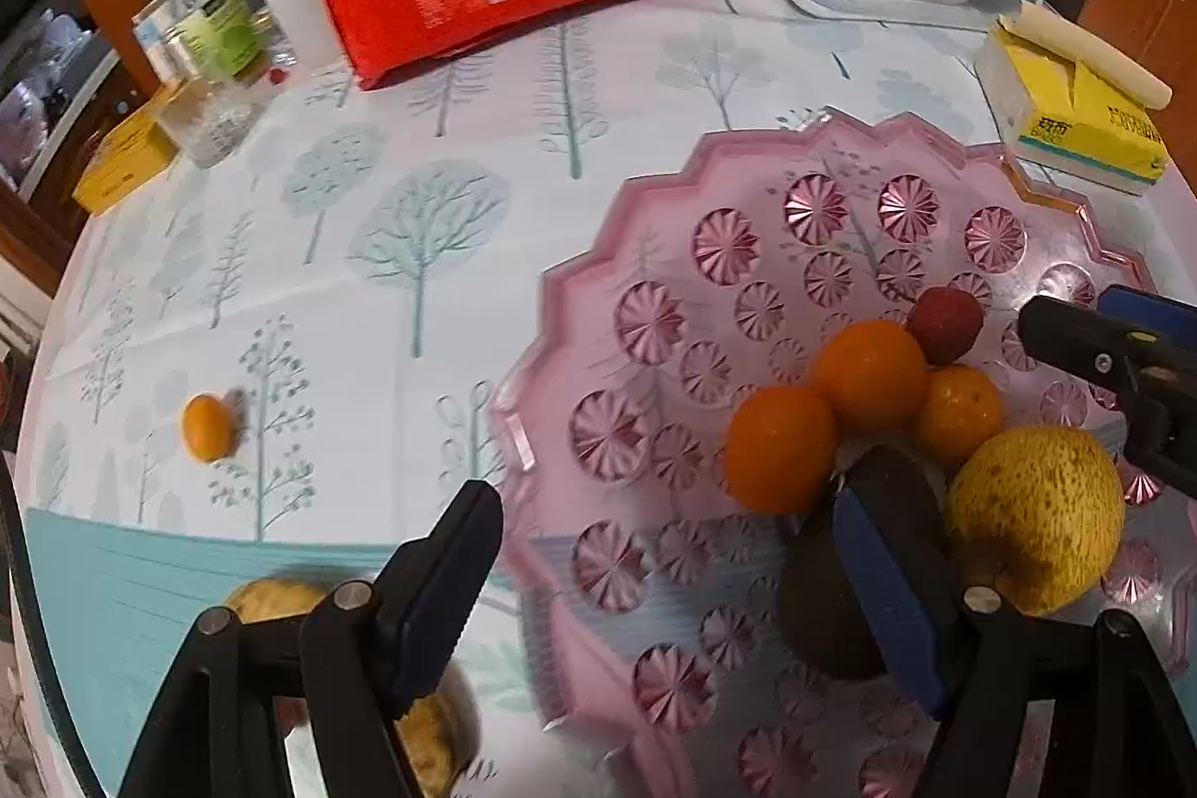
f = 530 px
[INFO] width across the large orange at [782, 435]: 4 centimetres
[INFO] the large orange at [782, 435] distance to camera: 17 centimetres
